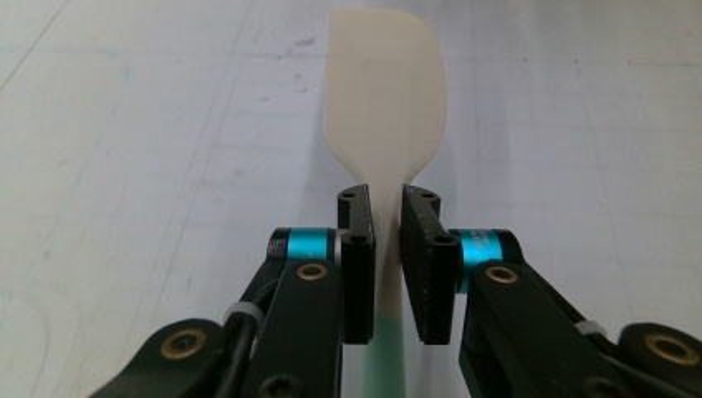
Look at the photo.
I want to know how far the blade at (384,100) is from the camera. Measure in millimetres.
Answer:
roughly 110 millimetres
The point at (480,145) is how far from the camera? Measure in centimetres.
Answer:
roughly 15.5 centimetres
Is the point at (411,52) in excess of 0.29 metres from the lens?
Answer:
no
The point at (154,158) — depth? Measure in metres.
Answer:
roughly 0.168 metres
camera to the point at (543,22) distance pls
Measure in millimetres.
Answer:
roughly 190 millimetres
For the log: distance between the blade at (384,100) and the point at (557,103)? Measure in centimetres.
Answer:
roughly 10.0 centimetres
